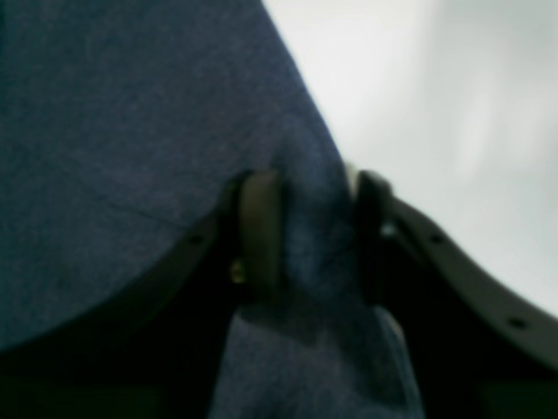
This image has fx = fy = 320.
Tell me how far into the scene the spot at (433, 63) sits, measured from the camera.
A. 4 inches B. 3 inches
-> A
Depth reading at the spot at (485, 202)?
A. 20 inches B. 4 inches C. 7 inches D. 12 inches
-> B
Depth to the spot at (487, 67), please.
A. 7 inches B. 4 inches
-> B
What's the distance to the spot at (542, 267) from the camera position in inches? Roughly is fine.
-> 4 inches
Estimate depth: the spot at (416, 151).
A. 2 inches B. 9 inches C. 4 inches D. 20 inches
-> C
